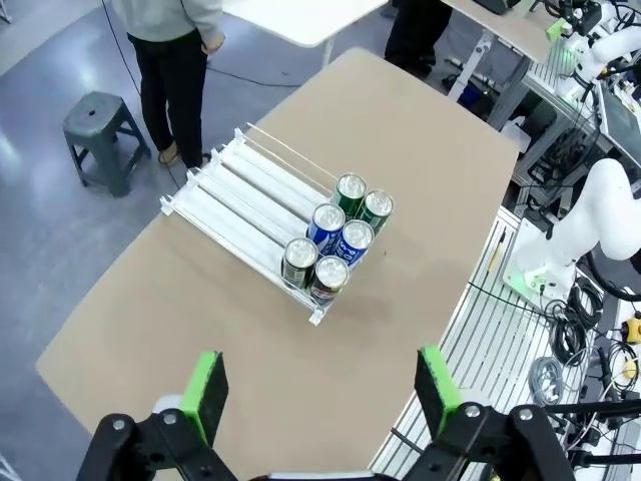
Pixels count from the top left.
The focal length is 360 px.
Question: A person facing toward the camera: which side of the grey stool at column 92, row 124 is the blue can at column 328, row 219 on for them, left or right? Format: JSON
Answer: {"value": "left"}

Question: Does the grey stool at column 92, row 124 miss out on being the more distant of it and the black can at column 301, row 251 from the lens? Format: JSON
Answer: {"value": "no"}

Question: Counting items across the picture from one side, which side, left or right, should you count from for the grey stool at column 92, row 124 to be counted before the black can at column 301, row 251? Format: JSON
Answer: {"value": "left"}

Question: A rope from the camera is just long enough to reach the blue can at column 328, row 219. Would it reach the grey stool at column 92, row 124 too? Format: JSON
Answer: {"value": "no"}

